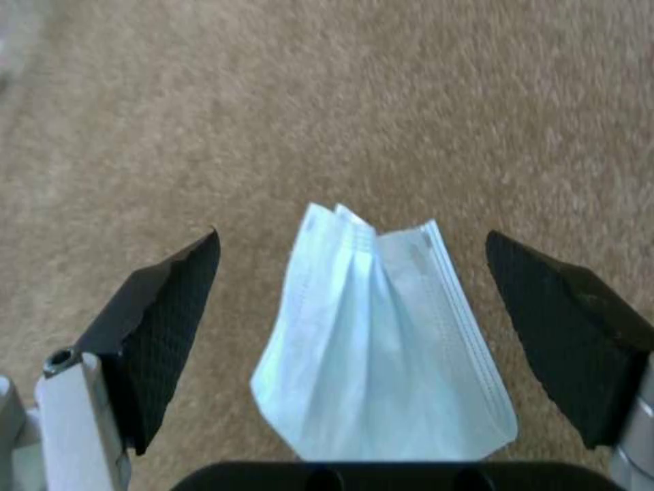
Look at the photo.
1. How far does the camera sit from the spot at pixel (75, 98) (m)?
0.257 m from the camera.
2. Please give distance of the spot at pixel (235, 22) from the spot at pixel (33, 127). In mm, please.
I'd say 179 mm.
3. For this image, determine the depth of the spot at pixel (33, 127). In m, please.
Estimated at 0.259 m.
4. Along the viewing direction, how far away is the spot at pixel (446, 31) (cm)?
Somewhere near 19.5 cm.
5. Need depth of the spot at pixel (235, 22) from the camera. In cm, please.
That's 23.8 cm.
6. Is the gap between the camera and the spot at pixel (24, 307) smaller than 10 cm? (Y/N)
N
